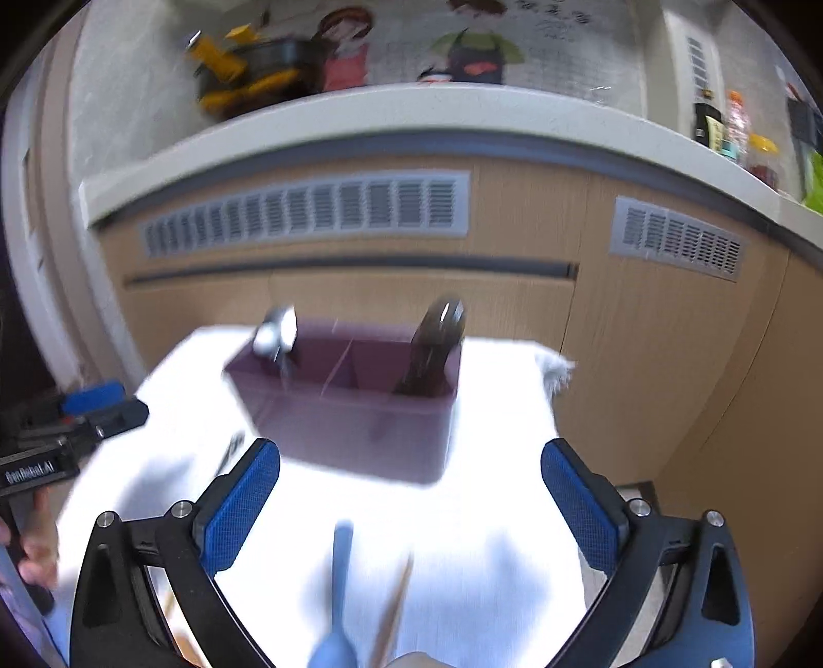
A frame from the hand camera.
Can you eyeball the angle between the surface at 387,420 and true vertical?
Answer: About 2 degrees.
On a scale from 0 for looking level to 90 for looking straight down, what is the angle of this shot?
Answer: About 32 degrees.
